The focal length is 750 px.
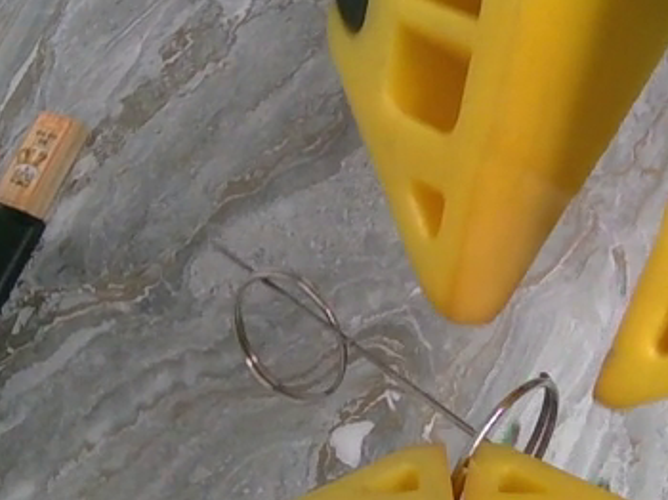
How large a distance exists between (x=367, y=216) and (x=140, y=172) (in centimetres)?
14.4

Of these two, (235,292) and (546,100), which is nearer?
(546,100)

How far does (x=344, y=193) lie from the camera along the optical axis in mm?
399

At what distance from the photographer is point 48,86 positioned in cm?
49.8

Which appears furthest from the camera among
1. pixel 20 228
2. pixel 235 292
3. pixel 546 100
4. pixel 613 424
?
pixel 20 228

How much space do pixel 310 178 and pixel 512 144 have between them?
1.090 ft

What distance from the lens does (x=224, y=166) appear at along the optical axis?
43.1 centimetres

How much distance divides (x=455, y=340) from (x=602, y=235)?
8.6 centimetres

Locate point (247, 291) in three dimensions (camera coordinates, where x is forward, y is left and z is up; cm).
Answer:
(39.9, 4.3, -2.1)

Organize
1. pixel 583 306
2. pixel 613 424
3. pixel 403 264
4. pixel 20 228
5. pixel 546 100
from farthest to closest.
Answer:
1. pixel 20 228
2. pixel 403 264
3. pixel 583 306
4. pixel 613 424
5. pixel 546 100

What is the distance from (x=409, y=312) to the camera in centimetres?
36.5

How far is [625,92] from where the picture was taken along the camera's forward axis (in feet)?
0.321

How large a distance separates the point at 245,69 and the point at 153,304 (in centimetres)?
14.6

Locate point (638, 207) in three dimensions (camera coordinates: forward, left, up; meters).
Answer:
(0.342, -0.145, 0.020)

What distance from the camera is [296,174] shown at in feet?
1.357

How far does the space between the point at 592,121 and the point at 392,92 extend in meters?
0.029

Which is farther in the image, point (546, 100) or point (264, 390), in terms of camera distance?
point (264, 390)

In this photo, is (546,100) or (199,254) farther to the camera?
(199,254)

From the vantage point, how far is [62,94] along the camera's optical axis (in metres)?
0.492

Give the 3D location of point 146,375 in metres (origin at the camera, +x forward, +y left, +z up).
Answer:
(0.402, 0.094, -0.063)

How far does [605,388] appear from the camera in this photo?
0.074 meters

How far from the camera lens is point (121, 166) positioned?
0.455 meters

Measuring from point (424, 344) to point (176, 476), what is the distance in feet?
0.442
